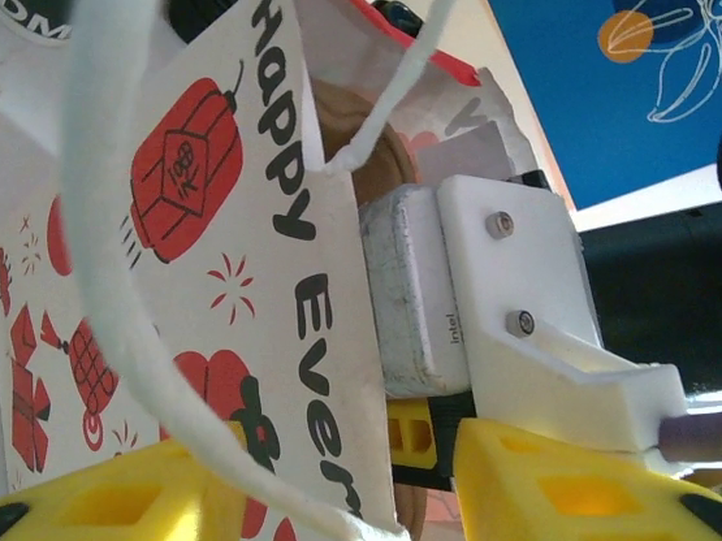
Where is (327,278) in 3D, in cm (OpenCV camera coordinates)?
(-0.7, 0.2, 10.5)

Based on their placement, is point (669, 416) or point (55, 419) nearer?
point (669, 416)

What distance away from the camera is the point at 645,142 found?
0.661m

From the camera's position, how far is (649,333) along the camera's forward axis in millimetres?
141

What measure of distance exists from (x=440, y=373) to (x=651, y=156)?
0.695 meters

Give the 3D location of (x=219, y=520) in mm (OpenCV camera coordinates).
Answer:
(-21, 38, 77)

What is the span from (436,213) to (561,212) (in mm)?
35

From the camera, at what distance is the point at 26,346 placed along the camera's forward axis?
242mm

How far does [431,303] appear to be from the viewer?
0.094m

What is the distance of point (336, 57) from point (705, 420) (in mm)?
125

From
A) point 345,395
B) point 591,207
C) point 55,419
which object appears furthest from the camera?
point 591,207

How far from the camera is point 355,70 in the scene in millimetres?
153

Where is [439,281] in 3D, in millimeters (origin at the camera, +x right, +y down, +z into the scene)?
(14, 2, 96)

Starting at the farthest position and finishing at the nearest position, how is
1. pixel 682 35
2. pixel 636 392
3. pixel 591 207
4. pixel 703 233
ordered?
pixel 591 207
pixel 682 35
pixel 703 233
pixel 636 392

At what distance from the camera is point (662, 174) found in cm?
66.4

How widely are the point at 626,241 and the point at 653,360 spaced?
34 mm

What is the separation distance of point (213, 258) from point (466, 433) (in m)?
0.077

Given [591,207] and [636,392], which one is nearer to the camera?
[636,392]

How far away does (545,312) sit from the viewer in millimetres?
104

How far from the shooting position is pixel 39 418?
0.232 m

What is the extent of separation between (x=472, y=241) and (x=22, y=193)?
31.0cm

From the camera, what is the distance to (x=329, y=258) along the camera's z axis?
10.5 centimetres

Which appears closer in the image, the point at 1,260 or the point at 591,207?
the point at 1,260
